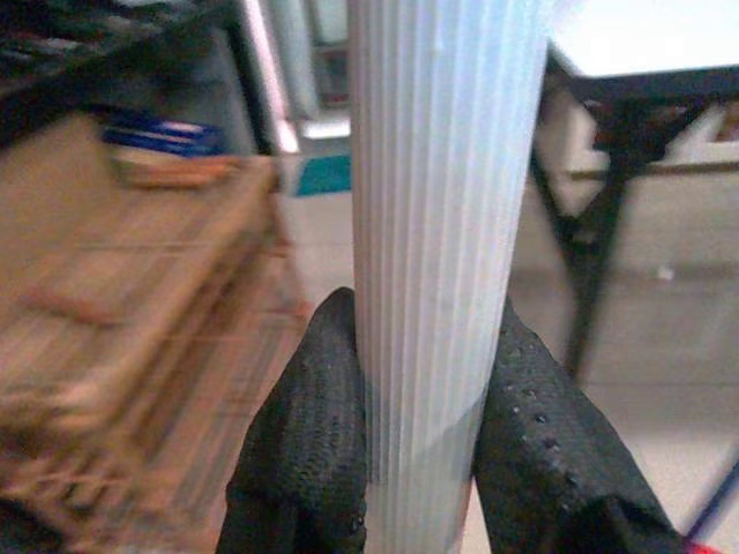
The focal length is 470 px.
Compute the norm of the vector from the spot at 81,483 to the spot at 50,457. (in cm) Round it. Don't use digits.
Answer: Six centimetres
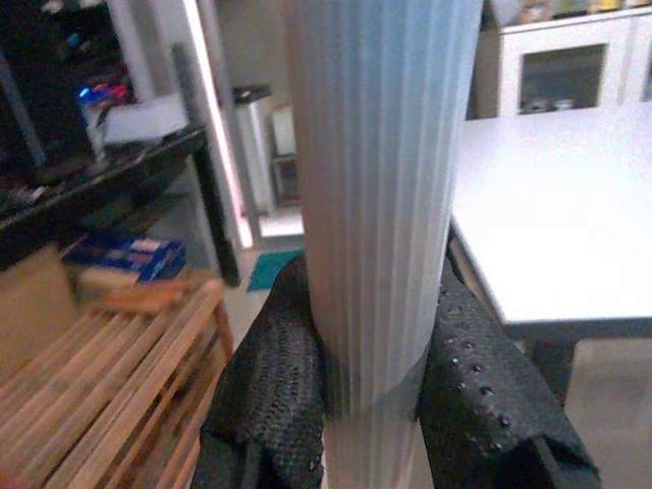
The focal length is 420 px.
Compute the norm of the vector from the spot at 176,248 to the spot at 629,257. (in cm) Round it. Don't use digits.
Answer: One hundred one centimetres
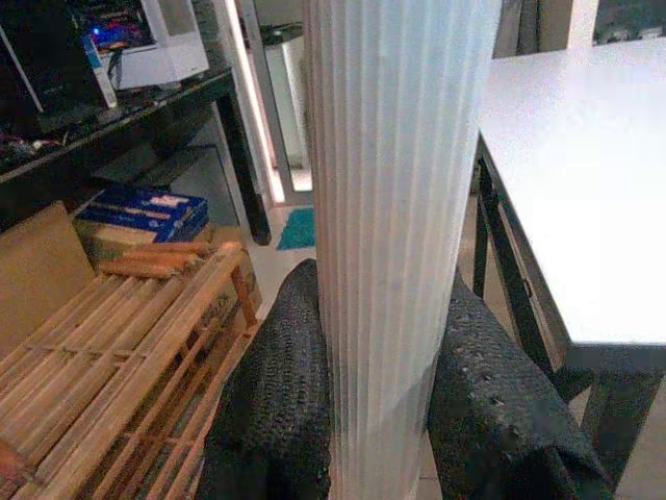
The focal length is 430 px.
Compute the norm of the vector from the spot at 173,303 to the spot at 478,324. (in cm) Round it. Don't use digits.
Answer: Seventy-one centimetres
